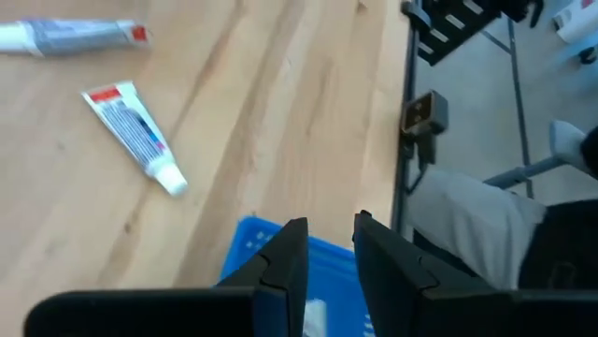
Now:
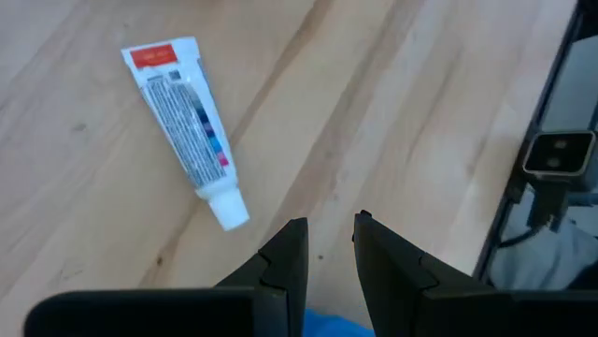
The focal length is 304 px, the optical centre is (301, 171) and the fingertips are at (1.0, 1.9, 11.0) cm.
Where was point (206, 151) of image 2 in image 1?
[147, 142]
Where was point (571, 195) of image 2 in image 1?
[435, 136]
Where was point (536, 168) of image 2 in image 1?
[409, 126]
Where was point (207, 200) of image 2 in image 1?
[154, 175]
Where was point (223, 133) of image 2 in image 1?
[160, 133]
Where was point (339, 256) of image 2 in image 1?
[268, 209]
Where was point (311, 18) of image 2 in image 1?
[211, 61]
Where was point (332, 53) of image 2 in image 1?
[230, 80]
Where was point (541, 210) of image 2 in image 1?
[422, 153]
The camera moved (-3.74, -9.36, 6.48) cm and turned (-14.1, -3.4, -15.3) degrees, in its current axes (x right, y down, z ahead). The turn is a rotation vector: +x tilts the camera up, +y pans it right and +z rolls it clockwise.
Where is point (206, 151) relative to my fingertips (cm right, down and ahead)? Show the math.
Match in image 1: (147, 142)
Lens distortion: small
Corrected for the turn = (147, 142) rotated by (14.1, 3.4, 15.3) degrees = (183, 26)
Parallax in y = 26 − 151 = -125 px
Pixels from centre = 26 − 171 = -145 px
Depth = (focal length × move down − pixels from centre × move ahead) ÷ parallax = (304 × (-9.36) − (-145) × 6.48) ÷ (-125) = (-2845.44 − (-939.6)) ÷ (-125) = -1905.84 ÷ (-125) = 15.2 cm
Right of the camera = (x − centre x) × depth ÷ focal length = (206 − 301) × 15.2 ÷ 304 = -4.8 cm
Down from the camera = (y − centre y) × depth ÷ focal length = (151 − 171) × 15.2 ÷ 304 = -1.0 cm
Offset = (right, down, depth) − fingertips = (-4.8, -1.0, 15.2) − (1.0, 1.9, 11.0) = (-5.8, -2.9, 4.2) cm
Is that point where the fingertips would close? no
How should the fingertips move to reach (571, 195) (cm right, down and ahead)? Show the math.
Match in image 1: (435, 136)
Lens distortion: small
Corrected for the turn = (435, 136) rotated by (14.1, 3.4, 15.3) degrees = (479, 98)
Parallax in y = 98 − 195 = -97 px
Pixels from centre = 98 − 171 = -73 px
Depth = (focal length × move down − pixels from centre × move ahead) ÷ parallax = (304 × (-9.36) − (-73) × 6.48) ÷ (-97) = (-2845.44 − (-473.04)) ÷ (-97) = -2372.4 ÷ (-97) = 24.5 cm
Right of the camera ≈ 22.1 cm
Down from the camera ≈ 1.9 cm
Offset = (right, down, depth) − fingertips = (22.1, 1.9, 24.5) − (1.0, 1.9, 11.0) = (21.1, 0.0, 13.5) cm
Is that point where the fingertips would close? no
